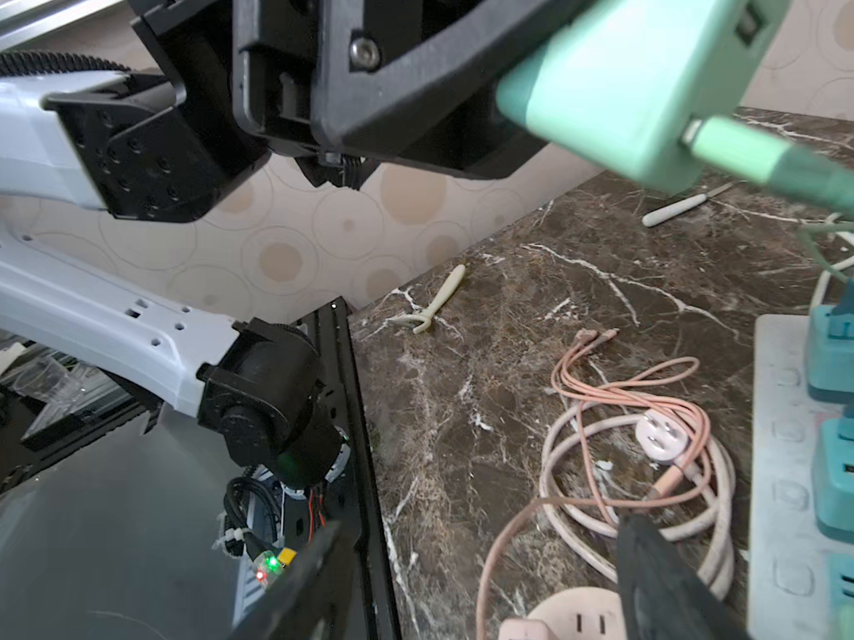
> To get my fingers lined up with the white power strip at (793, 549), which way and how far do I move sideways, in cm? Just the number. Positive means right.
16.4
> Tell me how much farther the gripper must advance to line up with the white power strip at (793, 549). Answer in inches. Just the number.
3.1
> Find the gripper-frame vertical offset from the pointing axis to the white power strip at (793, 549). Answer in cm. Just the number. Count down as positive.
12.3
